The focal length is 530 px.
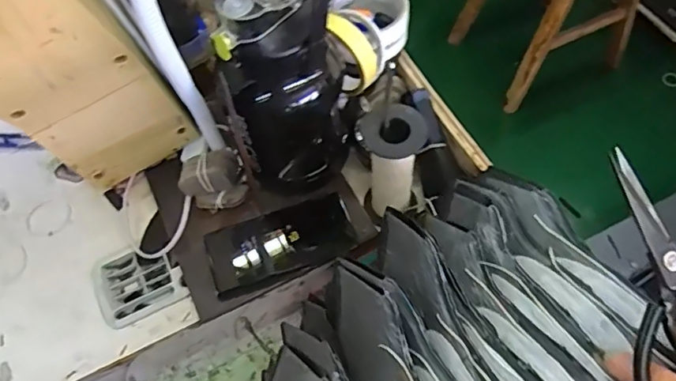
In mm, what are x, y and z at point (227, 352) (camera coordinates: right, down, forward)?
(-115, 170, 558)

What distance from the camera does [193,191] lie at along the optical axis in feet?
1.915

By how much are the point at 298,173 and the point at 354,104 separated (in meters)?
0.108

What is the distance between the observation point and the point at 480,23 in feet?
5.896

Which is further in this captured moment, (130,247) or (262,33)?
(130,247)

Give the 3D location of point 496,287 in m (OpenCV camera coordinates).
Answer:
(0.117, 0.072, 0.395)

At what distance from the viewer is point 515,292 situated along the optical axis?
392 mm

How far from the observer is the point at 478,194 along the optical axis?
484 millimetres

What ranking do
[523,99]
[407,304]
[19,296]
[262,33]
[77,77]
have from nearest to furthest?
[407,304], [262,33], [77,77], [19,296], [523,99]

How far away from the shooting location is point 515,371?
35.5cm

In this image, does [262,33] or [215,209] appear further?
[215,209]

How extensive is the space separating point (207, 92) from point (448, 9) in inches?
57.36

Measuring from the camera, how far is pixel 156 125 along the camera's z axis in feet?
1.864

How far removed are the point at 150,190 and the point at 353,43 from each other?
29.2cm

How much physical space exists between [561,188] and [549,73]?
38.5 centimetres

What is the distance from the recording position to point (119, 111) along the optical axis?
53.7 centimetres

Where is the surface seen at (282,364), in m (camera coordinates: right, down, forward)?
(-0.044, 0.137, 0.422)

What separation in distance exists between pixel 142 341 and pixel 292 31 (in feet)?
1.122

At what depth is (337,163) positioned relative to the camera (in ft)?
1.965

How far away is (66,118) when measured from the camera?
518 millimetres

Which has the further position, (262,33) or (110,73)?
(110,73)

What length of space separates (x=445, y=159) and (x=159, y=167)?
1.086 feet

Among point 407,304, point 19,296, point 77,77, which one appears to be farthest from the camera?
point 19,296
